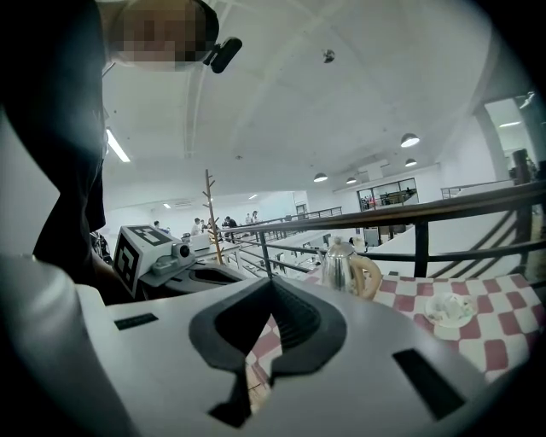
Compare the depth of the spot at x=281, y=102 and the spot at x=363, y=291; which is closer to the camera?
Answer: spot at x=363, y=291
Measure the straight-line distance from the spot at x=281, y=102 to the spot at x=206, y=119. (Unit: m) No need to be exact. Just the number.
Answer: 1.8
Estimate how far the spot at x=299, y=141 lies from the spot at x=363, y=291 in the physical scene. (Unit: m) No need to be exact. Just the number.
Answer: 4.6
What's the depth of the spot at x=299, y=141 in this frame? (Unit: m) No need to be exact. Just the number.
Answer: 4.0
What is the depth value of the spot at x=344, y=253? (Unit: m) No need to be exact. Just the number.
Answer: 0.4
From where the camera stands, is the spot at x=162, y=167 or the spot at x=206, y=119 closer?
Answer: spot at x=206, y=119
